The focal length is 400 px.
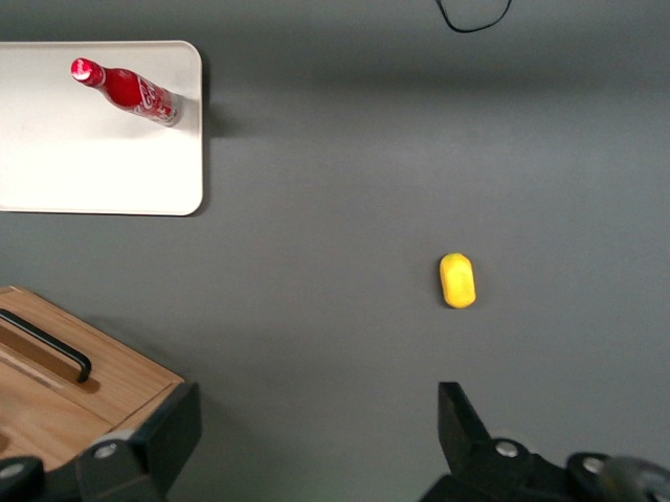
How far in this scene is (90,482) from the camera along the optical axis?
84 millimetres

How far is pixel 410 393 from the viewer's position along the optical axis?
0.65 m

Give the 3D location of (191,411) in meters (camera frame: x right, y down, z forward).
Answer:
(-0.049, 0.053, 0.132)

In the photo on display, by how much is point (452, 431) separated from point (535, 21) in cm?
65.7

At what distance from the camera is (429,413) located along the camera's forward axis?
647mm

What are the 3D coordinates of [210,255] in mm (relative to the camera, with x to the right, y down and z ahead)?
(-208, 7, 650)

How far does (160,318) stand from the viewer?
0.67 metres

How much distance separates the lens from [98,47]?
2.074ft

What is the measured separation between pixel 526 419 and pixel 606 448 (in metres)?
0.13

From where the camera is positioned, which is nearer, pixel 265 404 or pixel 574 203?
pixel 574 203

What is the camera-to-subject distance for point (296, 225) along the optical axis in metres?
0.64

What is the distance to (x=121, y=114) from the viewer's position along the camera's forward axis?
63.9 cm

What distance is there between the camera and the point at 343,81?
0.61 meters

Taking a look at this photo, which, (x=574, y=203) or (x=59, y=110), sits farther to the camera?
(x=59, y=110)

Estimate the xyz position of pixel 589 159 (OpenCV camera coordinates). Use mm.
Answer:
(371, -137, 593)

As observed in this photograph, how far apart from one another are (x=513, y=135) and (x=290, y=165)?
339mm

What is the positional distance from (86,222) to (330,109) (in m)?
0.44

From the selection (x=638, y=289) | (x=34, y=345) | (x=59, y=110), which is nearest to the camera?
(x=34, y=345)

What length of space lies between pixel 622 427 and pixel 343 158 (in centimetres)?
60.5

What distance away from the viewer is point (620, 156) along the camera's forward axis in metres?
0.59

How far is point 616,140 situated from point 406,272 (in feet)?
1.19

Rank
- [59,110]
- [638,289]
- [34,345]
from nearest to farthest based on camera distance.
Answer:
[34,345], [638,289], [59,110]
